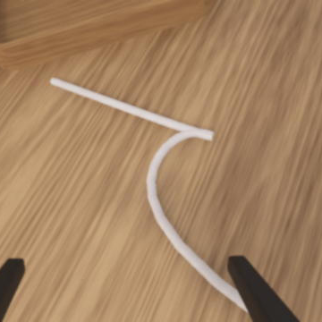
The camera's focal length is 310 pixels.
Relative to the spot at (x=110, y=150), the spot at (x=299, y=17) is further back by 0.043 m.
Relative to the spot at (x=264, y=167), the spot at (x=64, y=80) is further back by 0.053 m.
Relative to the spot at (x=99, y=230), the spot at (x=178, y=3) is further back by 0.063 m.
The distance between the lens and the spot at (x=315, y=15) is 0.268 m.
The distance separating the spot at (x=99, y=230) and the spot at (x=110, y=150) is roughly 0.060 m.
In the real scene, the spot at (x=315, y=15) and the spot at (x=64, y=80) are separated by 0.215 m, point to point.
